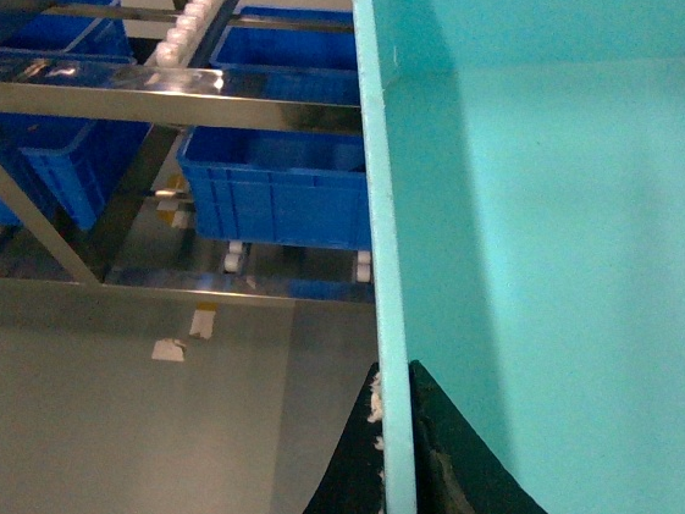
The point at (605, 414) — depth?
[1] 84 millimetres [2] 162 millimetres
2
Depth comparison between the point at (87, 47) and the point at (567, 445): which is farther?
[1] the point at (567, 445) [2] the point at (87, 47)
2
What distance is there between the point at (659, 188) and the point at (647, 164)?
11 millimetres
